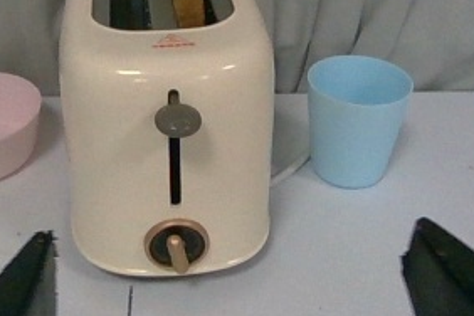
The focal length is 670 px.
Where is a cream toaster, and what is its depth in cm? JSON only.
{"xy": [167, 105], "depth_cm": 35.2}
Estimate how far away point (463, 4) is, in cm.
56.8
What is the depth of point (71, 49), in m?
0.380
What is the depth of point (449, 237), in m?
0.089
